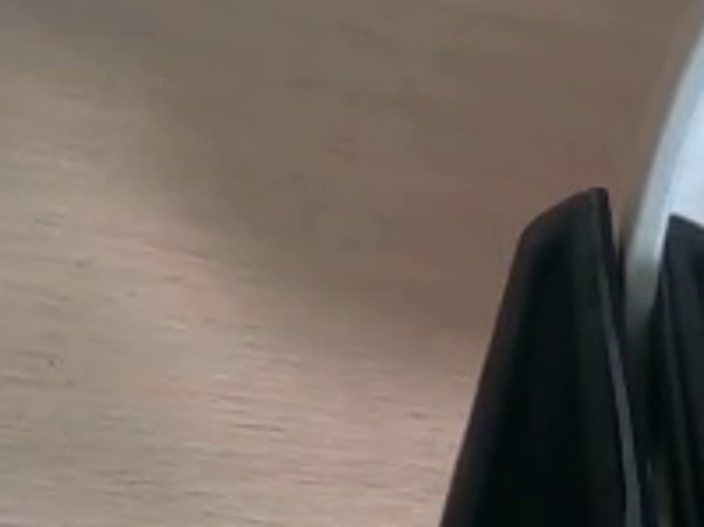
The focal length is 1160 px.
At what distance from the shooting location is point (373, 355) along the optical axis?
181mm

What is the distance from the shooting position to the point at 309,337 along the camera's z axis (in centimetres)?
17.8

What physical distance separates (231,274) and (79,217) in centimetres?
2.2

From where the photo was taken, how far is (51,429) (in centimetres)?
16.1

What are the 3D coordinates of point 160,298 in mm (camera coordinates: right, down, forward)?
(-26, 5, 170)

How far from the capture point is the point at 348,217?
0.183 m

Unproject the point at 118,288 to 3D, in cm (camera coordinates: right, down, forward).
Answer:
(-3.1, 0.4, 16.8)

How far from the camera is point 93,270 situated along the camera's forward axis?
0.547ft

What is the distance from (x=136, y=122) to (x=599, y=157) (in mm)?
81

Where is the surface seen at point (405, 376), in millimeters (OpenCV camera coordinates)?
(9, 18, 183)

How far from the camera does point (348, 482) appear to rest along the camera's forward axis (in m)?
0.177

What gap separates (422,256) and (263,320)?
2.9 centimetres

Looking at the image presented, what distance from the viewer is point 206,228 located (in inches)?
6.85

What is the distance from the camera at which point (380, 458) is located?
179mm

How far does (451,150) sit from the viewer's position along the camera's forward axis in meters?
0.192
